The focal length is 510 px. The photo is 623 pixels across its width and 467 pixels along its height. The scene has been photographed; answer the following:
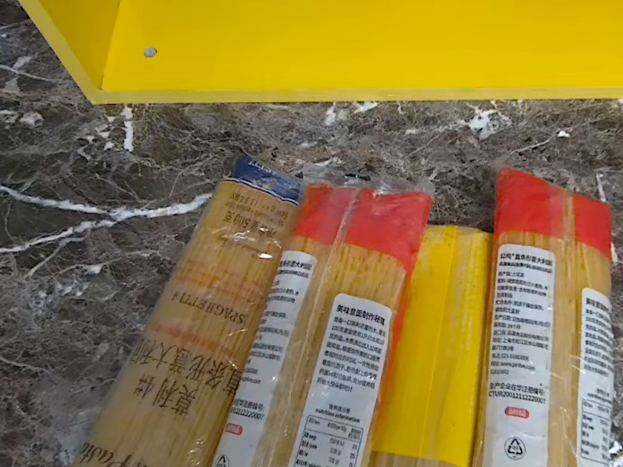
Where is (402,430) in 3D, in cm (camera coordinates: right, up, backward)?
(4.8, -9.8, -26.0)

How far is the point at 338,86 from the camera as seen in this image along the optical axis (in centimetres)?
40.9

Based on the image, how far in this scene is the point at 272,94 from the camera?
417 mm

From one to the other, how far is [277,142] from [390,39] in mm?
123

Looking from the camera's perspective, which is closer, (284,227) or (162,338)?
(162,338)

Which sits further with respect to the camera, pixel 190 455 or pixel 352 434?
pixel 190 455

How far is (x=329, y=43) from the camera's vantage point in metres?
0.430

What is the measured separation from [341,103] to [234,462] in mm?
261

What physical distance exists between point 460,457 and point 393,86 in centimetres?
26.6

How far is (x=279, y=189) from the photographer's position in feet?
1.154

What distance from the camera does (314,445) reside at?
25.3 centimetres

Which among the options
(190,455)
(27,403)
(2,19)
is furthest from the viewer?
(2,19)

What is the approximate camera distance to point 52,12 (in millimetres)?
381

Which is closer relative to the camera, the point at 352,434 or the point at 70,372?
the point at 352,434

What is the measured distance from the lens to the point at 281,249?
1.082 feet

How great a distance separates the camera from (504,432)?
0.795 ft

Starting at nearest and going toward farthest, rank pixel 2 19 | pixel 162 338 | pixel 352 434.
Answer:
pixel 352 434 → pixel 162 338 → pixel 2 19

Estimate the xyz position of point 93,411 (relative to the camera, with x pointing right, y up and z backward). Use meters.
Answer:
(-0.124, -0.100, -0.326)

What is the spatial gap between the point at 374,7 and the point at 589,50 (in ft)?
0.592

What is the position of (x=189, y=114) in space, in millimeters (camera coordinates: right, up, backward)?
(-85, 81, -426)

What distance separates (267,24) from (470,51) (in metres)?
0.163

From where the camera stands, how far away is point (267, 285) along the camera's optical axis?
0.319m

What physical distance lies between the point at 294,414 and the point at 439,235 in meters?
0.137
